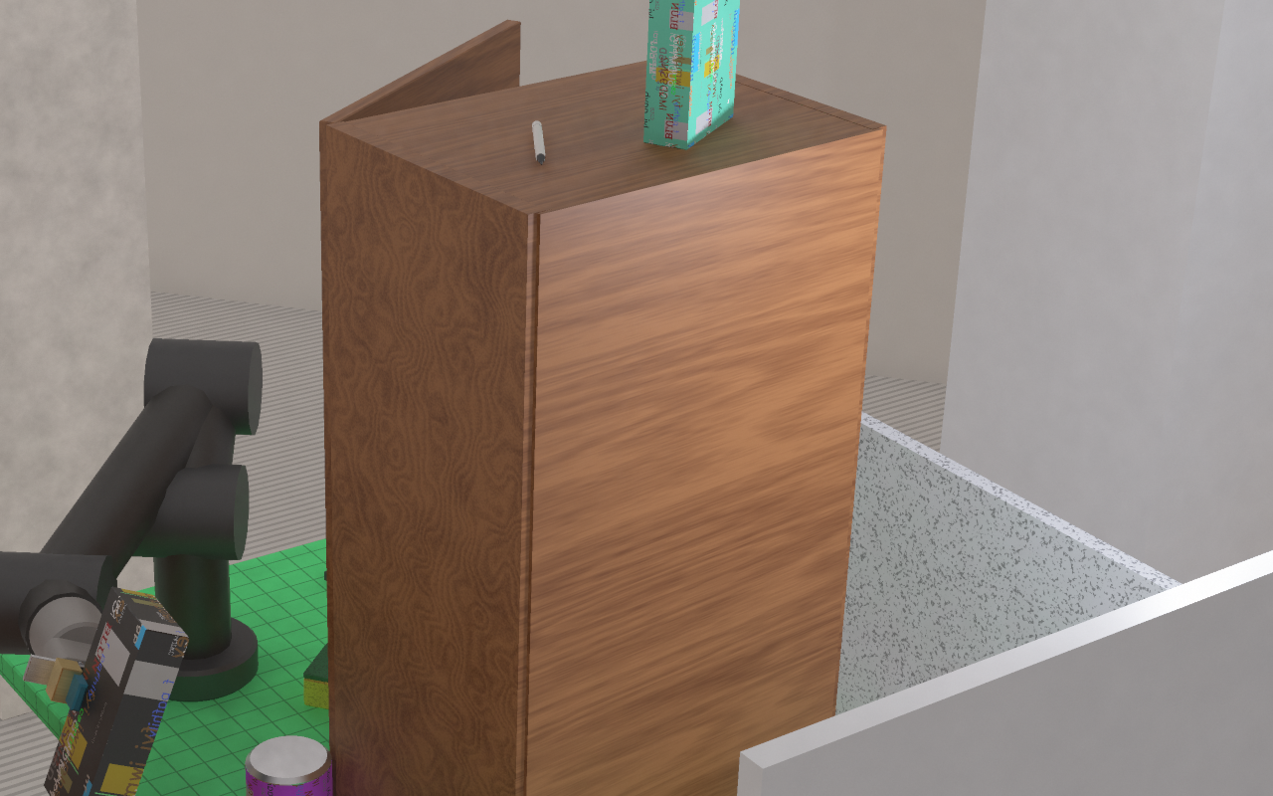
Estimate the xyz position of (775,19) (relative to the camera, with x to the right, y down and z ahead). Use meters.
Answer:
(0.301, -0.822, 5.033)

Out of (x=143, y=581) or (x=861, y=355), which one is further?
(x=143, y=581)

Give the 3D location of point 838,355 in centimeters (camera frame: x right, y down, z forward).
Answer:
(16.4, -3.4, 187.8)

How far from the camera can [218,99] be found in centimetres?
537.4

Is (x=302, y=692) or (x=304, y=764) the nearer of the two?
(x=304, y=764)

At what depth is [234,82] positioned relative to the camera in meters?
5.350

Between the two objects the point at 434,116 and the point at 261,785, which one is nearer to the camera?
the point at 434,116

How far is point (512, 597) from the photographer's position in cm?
173.6

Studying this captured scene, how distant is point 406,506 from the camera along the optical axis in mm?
1818

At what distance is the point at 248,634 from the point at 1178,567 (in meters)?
1.185

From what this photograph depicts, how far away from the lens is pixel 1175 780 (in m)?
1.515

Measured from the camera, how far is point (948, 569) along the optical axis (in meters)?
2.318

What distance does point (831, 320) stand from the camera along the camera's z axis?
185.7 centimetres

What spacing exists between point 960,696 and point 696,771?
62.4cm

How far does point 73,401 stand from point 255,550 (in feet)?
2.595

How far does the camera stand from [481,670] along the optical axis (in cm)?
179.3

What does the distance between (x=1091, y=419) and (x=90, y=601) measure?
4.273ft
